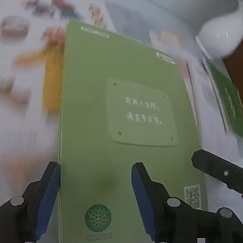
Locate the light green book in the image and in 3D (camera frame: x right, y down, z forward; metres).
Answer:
(121, 129), at (0.000, 0.007, 0.147)

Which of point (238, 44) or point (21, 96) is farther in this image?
point (238, 44)

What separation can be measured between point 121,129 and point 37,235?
0.103 meters

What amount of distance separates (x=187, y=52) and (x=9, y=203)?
1.145 ft

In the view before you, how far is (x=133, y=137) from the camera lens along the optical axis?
151mm

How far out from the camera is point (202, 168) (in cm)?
17.3

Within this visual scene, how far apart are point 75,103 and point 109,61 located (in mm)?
59

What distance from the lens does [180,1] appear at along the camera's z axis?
13.69 inches

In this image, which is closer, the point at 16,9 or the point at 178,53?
the point at 16,9

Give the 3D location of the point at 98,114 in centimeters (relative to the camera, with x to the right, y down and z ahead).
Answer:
(-1.8, -0.5, 14.1)

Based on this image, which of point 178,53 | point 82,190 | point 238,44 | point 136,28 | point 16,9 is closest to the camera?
point 82,190

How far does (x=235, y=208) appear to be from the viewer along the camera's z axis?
0.807 ft

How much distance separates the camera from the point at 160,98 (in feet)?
0.617

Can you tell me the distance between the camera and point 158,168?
0.509 feet

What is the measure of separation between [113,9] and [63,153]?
23.6 centimetres

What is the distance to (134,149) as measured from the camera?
147mm

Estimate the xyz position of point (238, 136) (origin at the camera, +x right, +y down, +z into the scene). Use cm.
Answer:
(24.2, 3.0, 31.9)

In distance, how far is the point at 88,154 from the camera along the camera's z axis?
0.413 ft

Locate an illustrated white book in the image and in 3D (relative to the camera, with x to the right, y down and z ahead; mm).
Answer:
[14, 64], at (-88, -48, 129)
